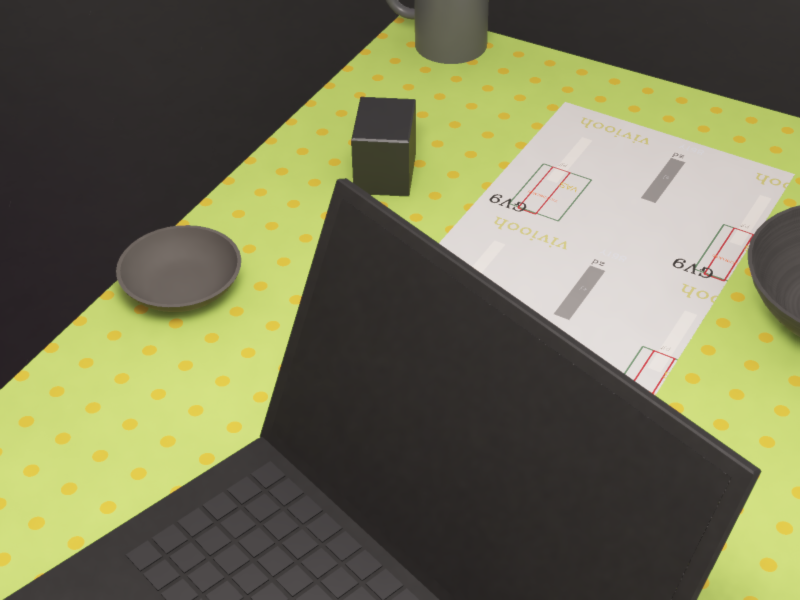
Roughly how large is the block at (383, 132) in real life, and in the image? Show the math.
Physical size ≈ 7.9 cm
Endpoints: (381, 194), (385, 98)
Size in the image = √((385 - 381)² + (194 - 98)²) = 96 px
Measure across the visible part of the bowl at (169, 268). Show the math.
Physical size ≈ 9.1 cm
Endpoints: (117, 268), (239, 268)
Size in the image = 239 - 117 = 122 px
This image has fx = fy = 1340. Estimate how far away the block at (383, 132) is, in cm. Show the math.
Distance from the camera = focal length · physical size / size in the image = 1340 · 7.9 / 96 = 110.3 cm
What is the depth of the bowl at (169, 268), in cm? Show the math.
Distance from the camera = focal length · physical size / size in the image = 1340 · 9.1 / 122 = 100.0 cm
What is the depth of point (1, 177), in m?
2.675
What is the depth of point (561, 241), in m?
1.047
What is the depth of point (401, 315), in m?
0.782
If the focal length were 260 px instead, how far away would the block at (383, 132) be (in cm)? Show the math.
Distance from the camera = focal length · physical size / size in the image = 260 · 7.9 / 96 = 21.4 cm
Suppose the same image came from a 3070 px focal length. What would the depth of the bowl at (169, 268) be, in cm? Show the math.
Distance from the camera = focal length · physical size / size in the image = 3070 · 9.1 / 122 = 229.0 cm
